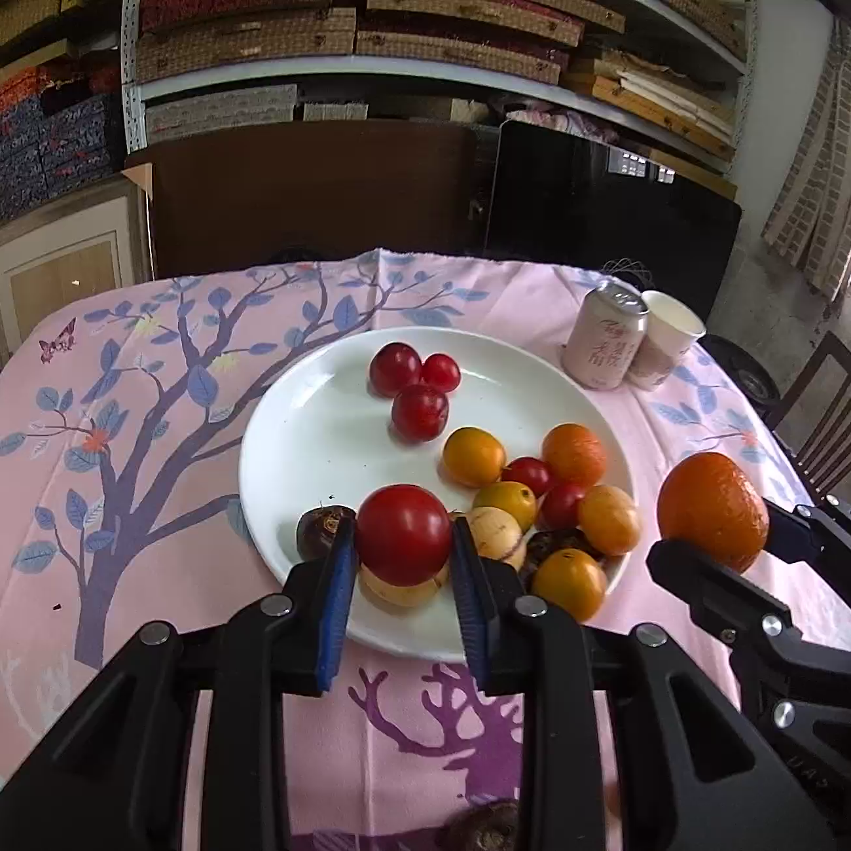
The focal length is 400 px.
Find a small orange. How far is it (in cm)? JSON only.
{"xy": [710, 506], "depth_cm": 9.4}
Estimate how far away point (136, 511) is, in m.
0.226
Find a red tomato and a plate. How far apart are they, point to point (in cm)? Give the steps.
Red tomato: at (401, 524), depth ~ 10.8 cm
Plate: at (317, 438), depth ~ 27.2 cm
Gap across the image ~ 6.1 cm
Depth gap = 27.2 - 10.8 = 16.4 cm
Distance = sqrt(gap across the image**2 + depth gap**2) = sqrt(6.1**2 + 16.4**2) = 17.5 cm
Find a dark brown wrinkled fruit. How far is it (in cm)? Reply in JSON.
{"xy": [317, 527], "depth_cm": 20.4}
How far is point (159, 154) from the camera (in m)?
0.679
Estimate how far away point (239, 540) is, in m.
0.223
